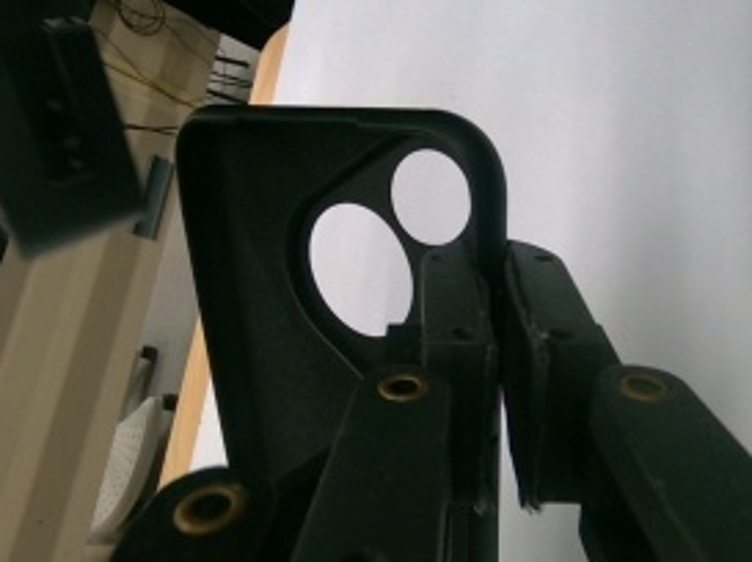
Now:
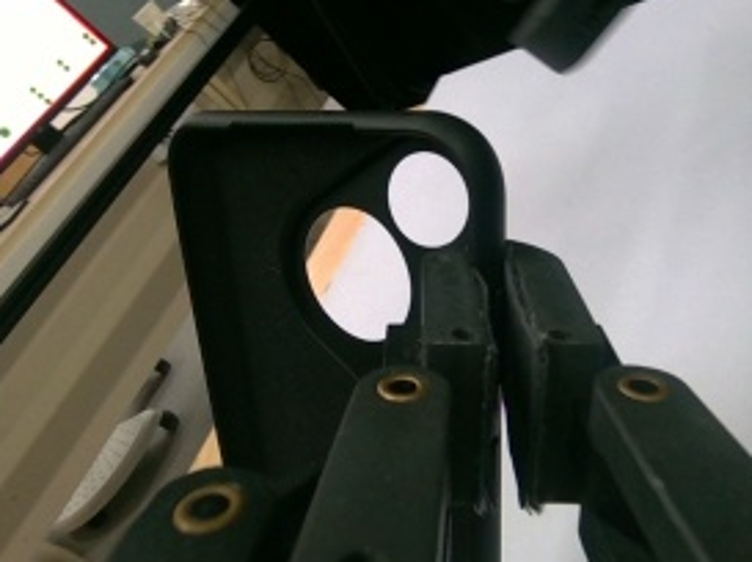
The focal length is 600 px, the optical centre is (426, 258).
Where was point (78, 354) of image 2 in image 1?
[51, 370]
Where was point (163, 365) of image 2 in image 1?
[150, 350]
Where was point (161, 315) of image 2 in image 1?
[122, 308]
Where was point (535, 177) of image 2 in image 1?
[412, 73]
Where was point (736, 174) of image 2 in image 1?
[616, 13]
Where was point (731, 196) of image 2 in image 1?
[614, 41]
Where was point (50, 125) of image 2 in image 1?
out of view
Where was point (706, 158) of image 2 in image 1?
[581, 2]
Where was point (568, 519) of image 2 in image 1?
hidden
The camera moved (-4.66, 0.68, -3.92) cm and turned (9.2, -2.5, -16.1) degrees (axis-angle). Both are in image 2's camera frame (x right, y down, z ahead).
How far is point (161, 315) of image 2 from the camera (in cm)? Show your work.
In image 1: (122, 308)
Lens distortion: small
With the camera's turn undone = (122, 308) rotated by (-9.2, 2.5, 16.1) degrees = (134, 320)
Shift in x = 134 − 161 = -27 px
Pixels from centre = 134 − 426 = -292 px
Depth = (focal length × move right − pixels from centre × move ahead) ÷ shift = (600 × (-4.66) − (-292) × (-3.92)) ÷ (-27) = (-2796 − 1144.64) ÷ (-27) = -3940.64 ÷ (-27) = 145.9 cm
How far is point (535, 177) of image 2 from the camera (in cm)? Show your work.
In image 1: (412, 73)
Lens distortion: small
With the camera's turn undone = (412, 73) rotated by (-9.2, 2.5, 16.1) degrees = (475, 180)
Shift in x = 475 − 535 = -60 px
Pixels from centre = 475 − 426 = 49 px
Depth = (focal length × move right − pixels from centre × move ahead) ÷ shift = (600 × (-4.66) − 49 × (-3.92)) ÷ (-60) = (-2796 − (-192.08)) ÷ (-60) = -2603.92 ÷ (-60) = 43.4 cm
